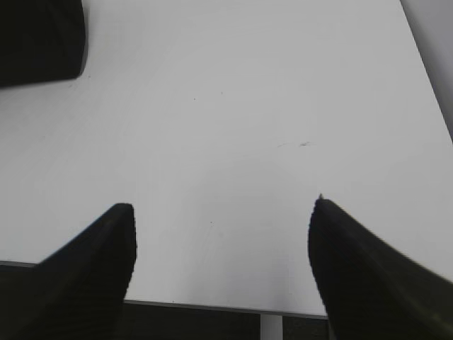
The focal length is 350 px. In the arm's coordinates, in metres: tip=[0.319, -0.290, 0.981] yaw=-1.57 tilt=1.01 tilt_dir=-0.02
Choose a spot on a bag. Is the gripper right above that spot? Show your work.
Bag: at (38, 38)
Where the gripper would land: (212, 321)
Offset right in the picture ≈ -0.196 m
Offset up in the picture ≈ 0.283 m
Picture right, in the arm's axes = (cos(yaw), sin(yaw)) = (cos(-1.57), sin(-1.57)) = (0.001, -1.000)
Picture up, in the arm's axes = (-sin(yaw), cos(yaw)) = (1.000, 0.001)
Move = offset right × picture right + offset up × picture up = -0.196 × (0.001, -1.000) + 0.283 × (1.000, 0.001) = (0.283, 0.196) m
New position = tip + move = (0.319, -0.290) + (0.283, 0.196) = (0.602, -0.094) m
Distance to move = √(0.283² + 0.196²) = 0.344 m
Lined up (within 0.02 m)? 0.344 ≥ 0.02, so no
